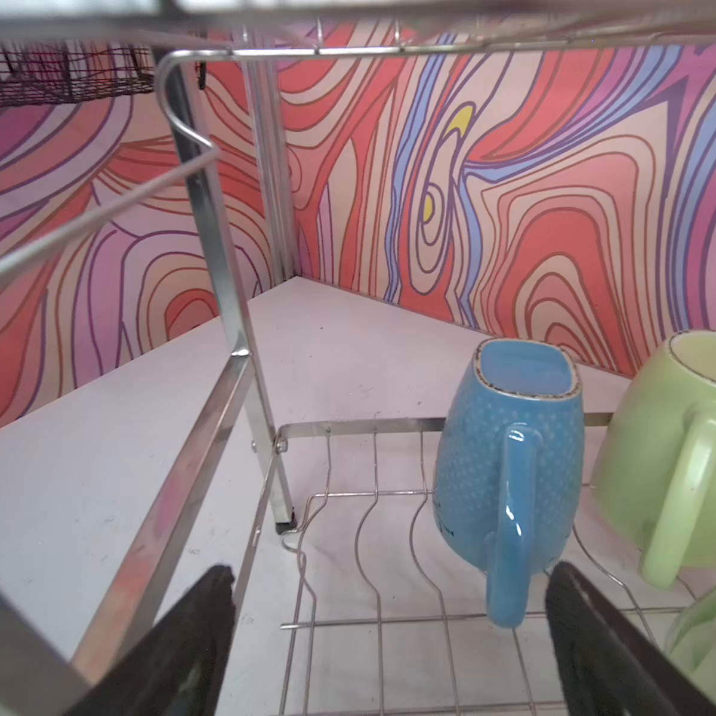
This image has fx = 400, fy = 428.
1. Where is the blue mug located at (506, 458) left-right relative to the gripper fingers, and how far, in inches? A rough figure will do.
Right: 2 in.
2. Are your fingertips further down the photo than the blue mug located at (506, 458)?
Yes.
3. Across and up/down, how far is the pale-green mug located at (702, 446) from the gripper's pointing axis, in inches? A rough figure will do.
Right: 6 in and down: 1 in.
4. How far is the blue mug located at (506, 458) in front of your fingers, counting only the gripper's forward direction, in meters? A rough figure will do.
0.07 m.
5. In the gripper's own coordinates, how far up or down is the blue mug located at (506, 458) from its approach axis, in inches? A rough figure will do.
Down: 1 in.
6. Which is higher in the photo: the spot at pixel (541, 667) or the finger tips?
The finger tips.
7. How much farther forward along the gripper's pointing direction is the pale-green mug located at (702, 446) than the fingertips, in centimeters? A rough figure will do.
8 cm.
